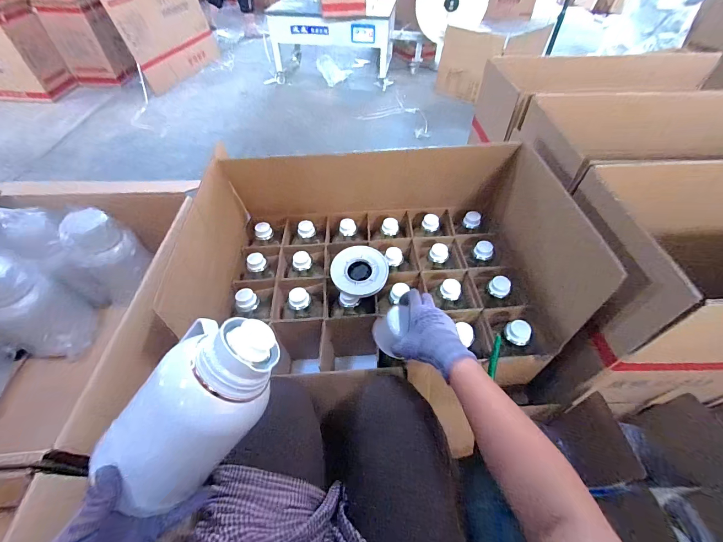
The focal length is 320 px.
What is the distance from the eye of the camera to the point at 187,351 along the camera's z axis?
323 millimetres

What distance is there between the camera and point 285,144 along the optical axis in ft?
6.40

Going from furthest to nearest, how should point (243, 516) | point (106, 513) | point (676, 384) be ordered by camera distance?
point (676, 384)
point (243, 516)
point (106, 513)

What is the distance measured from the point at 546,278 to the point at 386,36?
6.605 feet

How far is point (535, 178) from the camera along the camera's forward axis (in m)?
0.64

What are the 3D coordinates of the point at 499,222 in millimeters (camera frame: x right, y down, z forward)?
(334, -117, 765)

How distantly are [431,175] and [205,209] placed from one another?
540 millimetres

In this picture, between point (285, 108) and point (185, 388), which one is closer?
point (185, 388)

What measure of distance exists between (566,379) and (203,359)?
2.136 ft

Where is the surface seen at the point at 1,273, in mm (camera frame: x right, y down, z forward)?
(-681, 5, 599)

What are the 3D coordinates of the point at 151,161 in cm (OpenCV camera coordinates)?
(-115.1, -60.0, 173.8)

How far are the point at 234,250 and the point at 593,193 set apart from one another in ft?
2.40

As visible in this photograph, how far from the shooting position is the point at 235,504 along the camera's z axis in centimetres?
41.2

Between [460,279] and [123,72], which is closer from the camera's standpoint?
[460,279]

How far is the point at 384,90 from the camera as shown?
7.072ft

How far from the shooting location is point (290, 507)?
430mm

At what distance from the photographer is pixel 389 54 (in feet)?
7.28

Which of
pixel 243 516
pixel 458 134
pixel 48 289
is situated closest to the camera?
pixel 243 516

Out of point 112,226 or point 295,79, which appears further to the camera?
point 295,79

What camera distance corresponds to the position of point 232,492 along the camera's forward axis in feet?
1.39

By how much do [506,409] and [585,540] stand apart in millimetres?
131

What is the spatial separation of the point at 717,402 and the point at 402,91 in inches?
86.14

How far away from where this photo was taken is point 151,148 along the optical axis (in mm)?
1772
